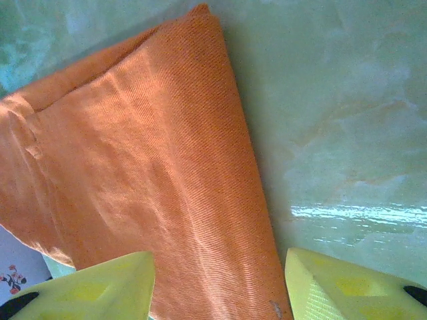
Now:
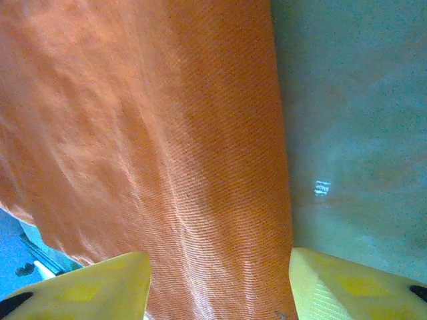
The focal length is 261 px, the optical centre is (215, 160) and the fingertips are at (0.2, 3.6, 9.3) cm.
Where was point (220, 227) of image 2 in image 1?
[225, 241]
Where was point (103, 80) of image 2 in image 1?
[138, 146]
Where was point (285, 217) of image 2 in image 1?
[266, 229]
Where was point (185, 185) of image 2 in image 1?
[200, 214]
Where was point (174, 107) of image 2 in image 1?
[190, 166]
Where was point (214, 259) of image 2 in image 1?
[223, 265]
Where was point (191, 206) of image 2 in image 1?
[205, 229]
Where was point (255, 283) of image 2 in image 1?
[253, 279]
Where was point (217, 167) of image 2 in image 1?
[219, 201]
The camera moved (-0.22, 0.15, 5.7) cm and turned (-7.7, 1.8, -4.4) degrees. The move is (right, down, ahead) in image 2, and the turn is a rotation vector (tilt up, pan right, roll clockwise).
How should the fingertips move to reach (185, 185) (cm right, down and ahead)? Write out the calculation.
Match in image 1: (200, 214)
Lens distortion: small
With the camera's turn undone = (200, 214) rotated by (7.7, -1.8, 4.4) degrees = (189, 177)
Disparity in y = 177 − 185 = -8 px, too small to triangulate
Depth by eye ≈ 10.3 cm
Right of the camera = (x − centre x) × depth / focal length = (185 − 215) × 10.3 / 261 = -1.2 cm
Down from the camera = (y − centre y) × depth / focal length = (185 − 160) × 10.3 / 261 = 1.0 cm
From the fingertips = (right, down, depth) − fingertips = (-1.2, 1.0, 10.3) − (0.2, 3.6, 9.3) = (-1.4, -2.6, 1.0) cm
Between the fingers? no
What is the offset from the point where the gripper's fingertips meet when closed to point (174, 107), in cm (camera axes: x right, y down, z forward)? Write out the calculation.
Match in image 1: (190, 166)
Lens distortion: small
With the camera's turn undone = (190, 166) rotated by (7.7, -1.8, 4.4) degrees = (182, 129)
Disparity in y = 129 − 107 = 22 px
Pixels from centre = 129 − 160 = -31 px
Depth = (focal length × move down − pixels from centre × move ahead) / disparity = (261 × 0.15 − (-31) × 5.7) / 22 = (39.15 − (-176.7)) / 22 = 215.85 / 22 = 9.8 cm
Right of the camera = (x − centre x) × depth / focal length = (174 − 215) × 9.8 / 261 = -1.5 cm
Down from the camera = (y − centre y) × depth / focal length = (107 − 160) × 9.8 / 261 = -2.0 cm
From the fingertips = (right, down, depth) − fingertips = (-1.5, -2.0, 9.8) − (0.2, 3.6, 9.3) = (-1.7, -5.6, 0.5) cm
Between the fingers? no
